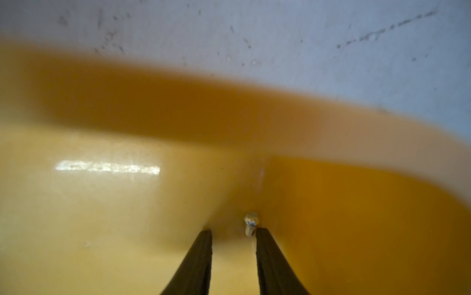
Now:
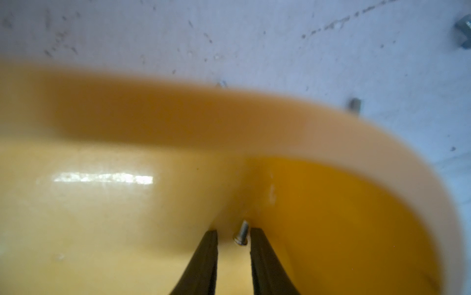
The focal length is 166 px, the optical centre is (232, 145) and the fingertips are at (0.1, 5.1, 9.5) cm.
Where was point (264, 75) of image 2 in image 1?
[297, 82]
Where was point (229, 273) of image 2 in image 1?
[244, 273]
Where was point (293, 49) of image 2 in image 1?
[327, 58]
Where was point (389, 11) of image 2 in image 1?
[425, 25]
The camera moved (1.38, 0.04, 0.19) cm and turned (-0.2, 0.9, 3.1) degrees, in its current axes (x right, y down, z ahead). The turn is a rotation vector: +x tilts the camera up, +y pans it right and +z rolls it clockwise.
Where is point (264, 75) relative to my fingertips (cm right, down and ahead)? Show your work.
Match in image 1: (297, 82)
Lens distortion: small
Corrected for the turn = (297, 82) rotated by (0.2, -0.9, -3.1) degrees = (291, 78)
Parallax in x = 291 − 264 = 27 px
Pixels from centre = 291 − 232 = 59 px
Depth = (focal length × move right − pixels from centre × move ahead) ÷ parallax = (166 × 1.38 − 59 × 0.19) ÷ 27 = (229.08 − 11.21) ÷ 27 = 217.87 ÷ 27 = 8.1 cm
Right of the camera ≈ 1.6 cm
Down from the camera ≈ -3.2 cm
Offset = (right, down, depth) − fingertips = (1.6, -3.2, 8.1) − (0.1, 5.1, 9.5) = (1.5, -8.3, -1.4) cm
Would the fingertips close on that exact spot? no
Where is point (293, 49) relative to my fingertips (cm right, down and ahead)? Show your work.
Match in image 1: (327, 58)
Lens distortion: small
Corrected for the turn = (327, 58) rotated by (0.2, -0.9, -3.1) degrees = (319, 53)
Parallax in x = 319 − 293 = 26 px
Pixels from centre = 319 − 232 = 87 px
Depth = (focal length × move right − pixels from centre × move ahead) ÷ parallax = (166 × 1.38 − 87 × 0.19) ÷ 26 = (229.08 − 16.53) ÷ 26 = 212.55 ÷ 26 = 8.2 cm
Right of the camera ≈ 3.0 cm
Down from the camera ≈ -4.4 cm
Offset = (right, down, depth) − fingertips = (3.0, -4.4, 8.2) − (0.1, 5.1, 9.5) = (2.9, -9.5, -1.3) cm
Would the fingertips close on that exact spot? no
